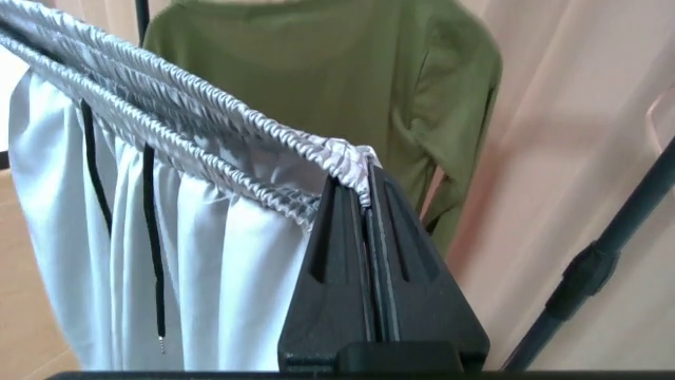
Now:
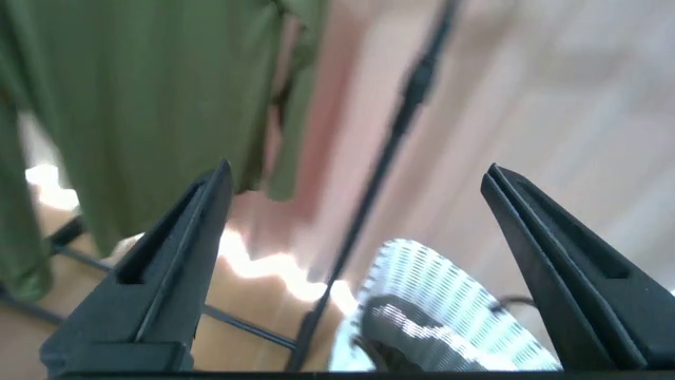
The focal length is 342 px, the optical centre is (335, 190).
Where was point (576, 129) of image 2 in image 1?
out of view
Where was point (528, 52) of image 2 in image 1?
out of view
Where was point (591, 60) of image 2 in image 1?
out of view
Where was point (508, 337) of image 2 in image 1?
out of view
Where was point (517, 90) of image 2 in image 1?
out of view
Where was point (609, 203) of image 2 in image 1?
out of view
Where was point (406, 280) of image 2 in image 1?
out of view
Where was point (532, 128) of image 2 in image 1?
out of view
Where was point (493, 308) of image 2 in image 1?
out of view
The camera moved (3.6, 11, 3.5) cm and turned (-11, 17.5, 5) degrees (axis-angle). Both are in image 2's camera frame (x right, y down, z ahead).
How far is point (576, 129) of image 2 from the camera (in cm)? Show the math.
Same point in image 1: out of view, so can't triangulate
Depth ~ 62.0 cm
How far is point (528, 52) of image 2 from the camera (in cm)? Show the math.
Same point in image 1: out of view, so can't triangulate
Depth ~ 55.1 cm
